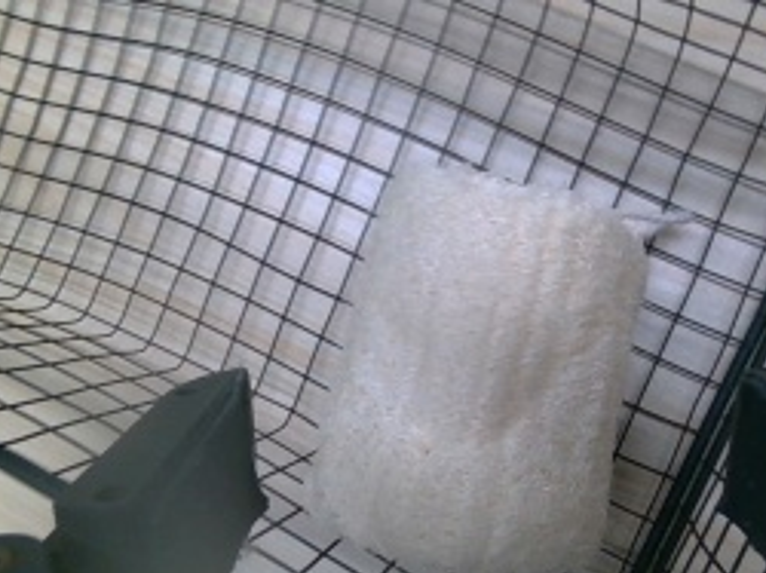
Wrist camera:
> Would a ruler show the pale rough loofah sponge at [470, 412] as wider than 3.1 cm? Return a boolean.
true
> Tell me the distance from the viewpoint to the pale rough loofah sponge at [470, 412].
12.4 cm
